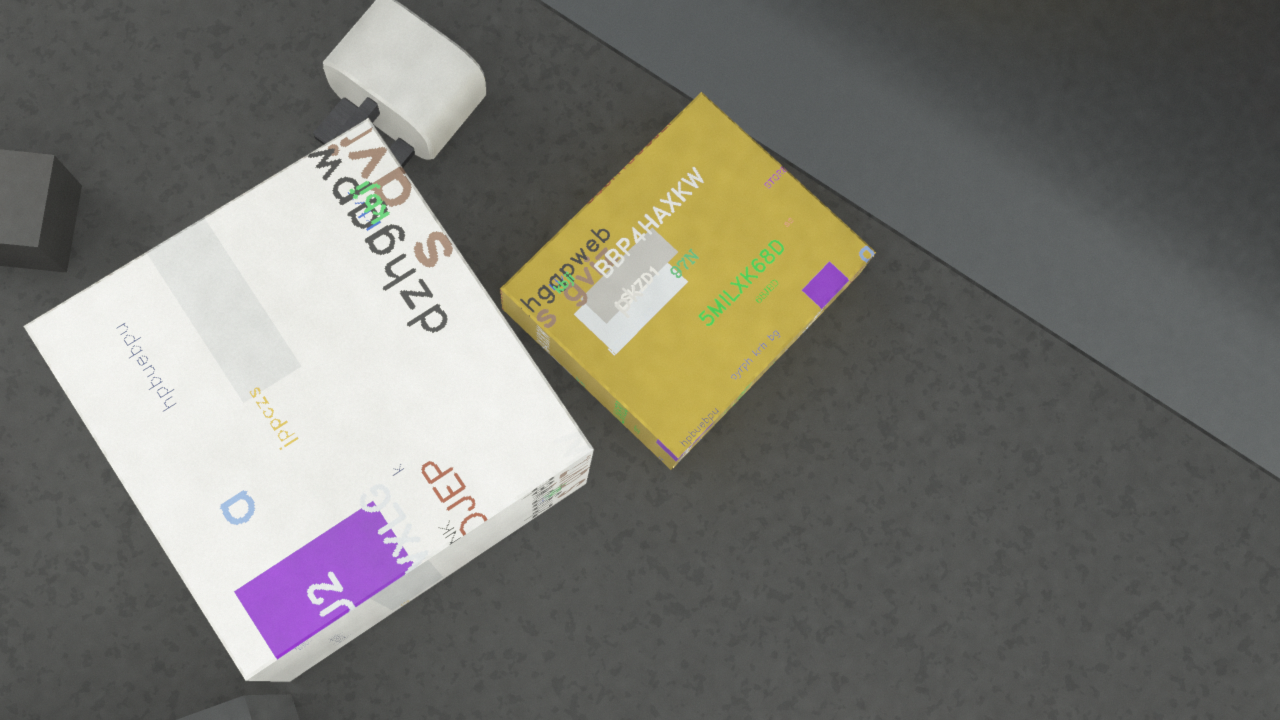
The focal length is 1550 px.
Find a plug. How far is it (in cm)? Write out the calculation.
Location: (401, 82)
Edge pixels: (334, 49), (447, 141)
Span in the image = √((447 − 334)² + (141 − 49)²) = 146 px
Real span ≈ 4.4 cm
Distance = focal length × real span / span in the image = 1550 × 4.4 / 146 = 46.7 cm
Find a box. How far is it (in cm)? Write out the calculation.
Location: (313, 405)
Edge pixels: (141, 513), (488, 295)
Span in the image = √((488 − 141)² + (513 − 295)²) = 410 px
Real span ≈ 10.6 cm
Distance = focal length × real span / span in the image = 1550 × 10.6 / 410 = 40.1 cm
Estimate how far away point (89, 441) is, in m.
0.47
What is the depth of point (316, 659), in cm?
45.0
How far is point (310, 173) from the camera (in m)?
0.42
